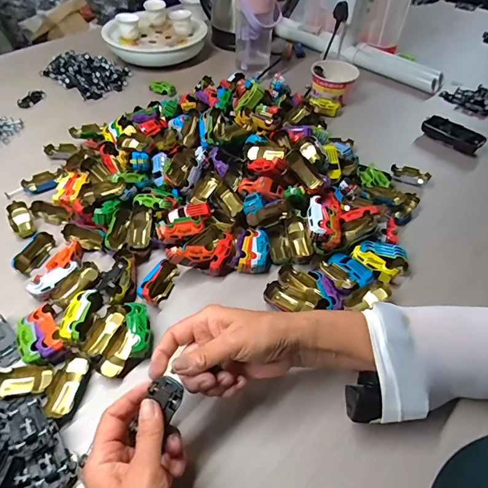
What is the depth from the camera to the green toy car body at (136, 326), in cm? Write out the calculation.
Edge pixels: (135, 302), (143, 357)
Actual size across the view: about 6.4 cm
Size in the image = sqrt((143 - 135)^2 + (357 - 302)^2) = 56 px
Focal length: about 360 px
Depth = focal length * actual size / size in the image = 360 * 6.4 / 56 = 41.1 cm
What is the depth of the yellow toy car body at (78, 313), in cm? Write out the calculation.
Edge pixels: (94, 289), (64, 342)
Actual size across the view: about 7.1 cm
Size in the image = sqrt((94 - 64)^2 + (342 - 289)^2) = 61 px
Depth = focal length * actual size / size in the image = 360 * 7.1 / 61 = 41.9 cm
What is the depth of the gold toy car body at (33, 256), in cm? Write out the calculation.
Edge pixels: (52, 235), (17, 271)
Actual size across the view: about 6.9 cm
Size in the image = sqrt((52 - 17)^2 + (271 - 235)^2) = 50 px
Depth = focal length * actual size / size in the image = 360 * 6.9 / 50 = 49.7 cm
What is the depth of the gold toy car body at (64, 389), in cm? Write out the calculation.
Edge pixels: (82, 357), (51, 418)
Actual size across the view: about 7.2 cm
Size in the image = sqrt((82 - 51)^2 + (418 - 357)^2) = 68 px
Depth = focal length * actual size / size in the image = 360 * 7.2 / 68 = 38.1 cm
